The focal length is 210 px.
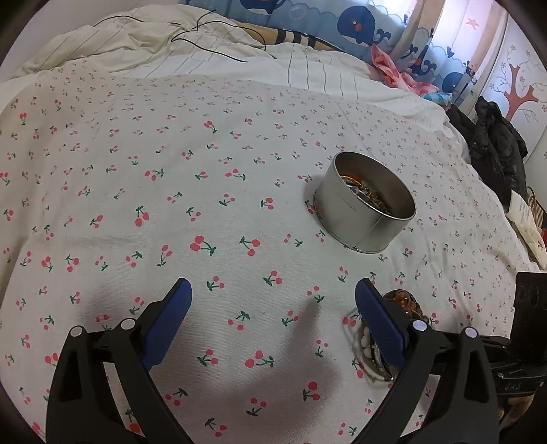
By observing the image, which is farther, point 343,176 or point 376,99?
point 376,99

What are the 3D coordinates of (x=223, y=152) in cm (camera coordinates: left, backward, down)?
(5.2, -21.2, -7.5)

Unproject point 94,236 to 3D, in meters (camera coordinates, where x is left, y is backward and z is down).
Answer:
(0.144, -0.126, 0.011)

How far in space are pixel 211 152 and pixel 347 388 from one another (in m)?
0.246

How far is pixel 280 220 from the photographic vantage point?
177 millimetres

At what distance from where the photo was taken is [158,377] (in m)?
0.087

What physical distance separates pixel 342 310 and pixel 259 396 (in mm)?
87

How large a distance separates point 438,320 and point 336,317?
0.438ft

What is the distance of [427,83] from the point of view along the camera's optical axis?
0.742 metres

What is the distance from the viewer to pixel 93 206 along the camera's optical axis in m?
0.137

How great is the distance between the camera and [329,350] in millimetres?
124

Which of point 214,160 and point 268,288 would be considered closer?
point 268,288

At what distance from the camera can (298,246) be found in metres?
0.166

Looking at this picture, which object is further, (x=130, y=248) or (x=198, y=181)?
(x=198, y=181)

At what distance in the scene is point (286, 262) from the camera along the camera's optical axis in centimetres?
15.5

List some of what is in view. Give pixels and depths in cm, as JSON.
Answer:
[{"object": "rumpled striped duvet", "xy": [205, 58], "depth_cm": 42.9}, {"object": "tin", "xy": [364, 208], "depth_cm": 15.6}]

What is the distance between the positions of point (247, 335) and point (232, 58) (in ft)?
2.092

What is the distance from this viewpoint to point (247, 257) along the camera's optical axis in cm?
15.1
